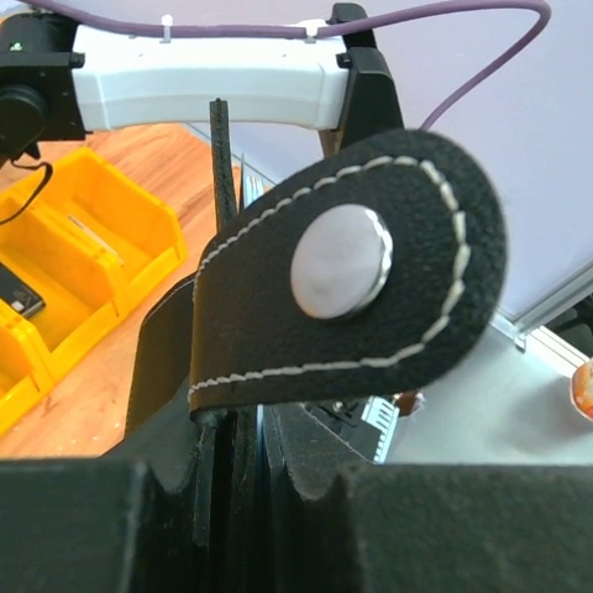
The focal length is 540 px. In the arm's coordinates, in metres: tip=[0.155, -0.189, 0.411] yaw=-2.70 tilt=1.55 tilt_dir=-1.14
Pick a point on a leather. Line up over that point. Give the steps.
Leather: at (271, 357)
Spot straight below the gripper: below the image
Error right in the image ≈ -0.023 m
Error up in the image ≈ -0.047 m, ignoring height (the point only appears above the landing spot because of the viewpoint)
Image right, in the arm's axes = (cos(yaw), sin(yaw)) = (cos(-2.70), sin(-2.70)) = (-0.904, -0.427)
Image up, in the arm's axes = (-sin(yaw), cos(yaw)) = (0.427, -0.904)
Move = error right × image right + error up × image up = -0.023 × (-0.904, -0.427) + (-0.047) × (0.427, -0.904) = (0.001, 0.052) m
Goal = tip + move = (0.155, -0.189) + (0.001, 0.052) = (0.156, -0.137) m
Distance to move = √(0.001² + 0.052²) = 0.052 m
Lined up already (within 0.02 m)? 0.052 ≥ 0.02, so no
